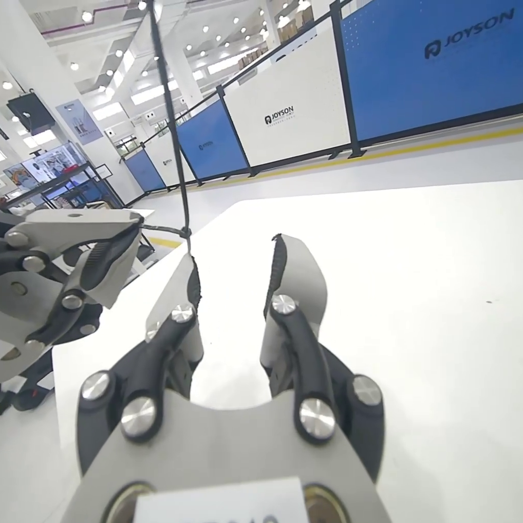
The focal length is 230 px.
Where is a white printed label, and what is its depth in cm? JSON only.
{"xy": [267, 511], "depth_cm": 4.4}
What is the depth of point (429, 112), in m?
1.479
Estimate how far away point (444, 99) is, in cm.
140.0
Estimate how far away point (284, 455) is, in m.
0.051
